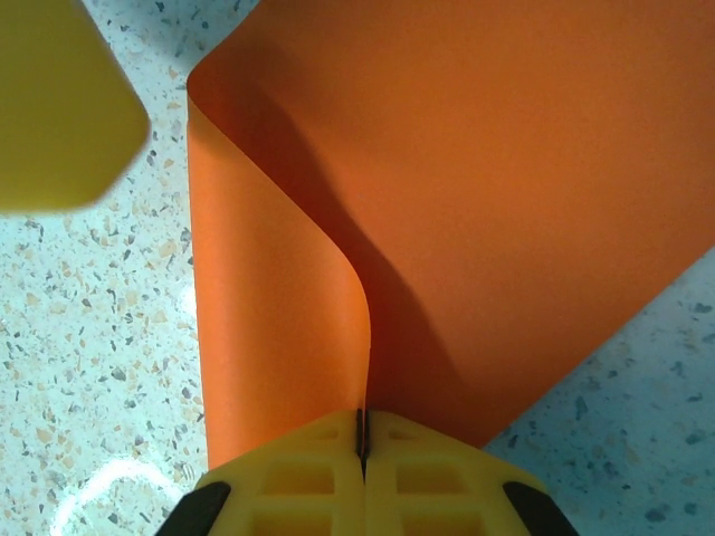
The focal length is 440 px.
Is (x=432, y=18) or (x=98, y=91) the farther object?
(x=432, y=18)

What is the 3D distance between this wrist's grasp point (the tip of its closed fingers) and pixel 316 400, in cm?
1.3

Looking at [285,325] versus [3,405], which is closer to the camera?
[285,325]

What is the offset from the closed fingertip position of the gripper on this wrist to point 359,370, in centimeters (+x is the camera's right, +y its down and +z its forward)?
(-0.1, -1.4, 0.1)

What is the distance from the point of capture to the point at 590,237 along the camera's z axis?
8.0 centimetres

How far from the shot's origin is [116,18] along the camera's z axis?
0.106 m

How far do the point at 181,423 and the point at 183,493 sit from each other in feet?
0.059

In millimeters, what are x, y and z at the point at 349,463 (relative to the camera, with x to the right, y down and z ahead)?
(-2, 30, 68)

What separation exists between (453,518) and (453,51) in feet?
0.264

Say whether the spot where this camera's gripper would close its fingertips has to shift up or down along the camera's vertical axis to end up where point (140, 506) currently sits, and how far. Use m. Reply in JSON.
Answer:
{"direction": "down", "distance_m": 0.027}

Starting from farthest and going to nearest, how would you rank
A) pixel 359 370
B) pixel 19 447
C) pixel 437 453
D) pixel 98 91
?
pixel 19 447
pixel 359 370
pixel 437 453
pixel 98 91

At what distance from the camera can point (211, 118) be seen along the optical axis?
100 millimetres

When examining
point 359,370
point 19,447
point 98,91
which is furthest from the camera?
point 19,447

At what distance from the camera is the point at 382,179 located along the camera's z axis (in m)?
0.090

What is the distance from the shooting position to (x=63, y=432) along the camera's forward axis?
11.9 centimetres

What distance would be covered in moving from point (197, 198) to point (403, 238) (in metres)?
0.049

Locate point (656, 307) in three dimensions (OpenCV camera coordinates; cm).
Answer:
(5.4, 0.6, 7.9)

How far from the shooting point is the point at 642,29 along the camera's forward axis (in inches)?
2.97

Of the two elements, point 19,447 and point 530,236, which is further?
point 19,447

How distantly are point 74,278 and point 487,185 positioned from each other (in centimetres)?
10.7

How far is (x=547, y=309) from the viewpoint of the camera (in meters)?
0.083

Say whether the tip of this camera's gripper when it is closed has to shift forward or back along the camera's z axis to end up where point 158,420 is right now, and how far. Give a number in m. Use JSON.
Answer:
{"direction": "forward", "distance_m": 0.018}

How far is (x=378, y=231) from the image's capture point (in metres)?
0.091

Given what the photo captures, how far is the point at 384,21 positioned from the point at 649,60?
4.9 centimetres

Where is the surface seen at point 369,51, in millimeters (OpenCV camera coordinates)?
(2, -45, 89)

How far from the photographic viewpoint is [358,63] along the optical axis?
90 mm
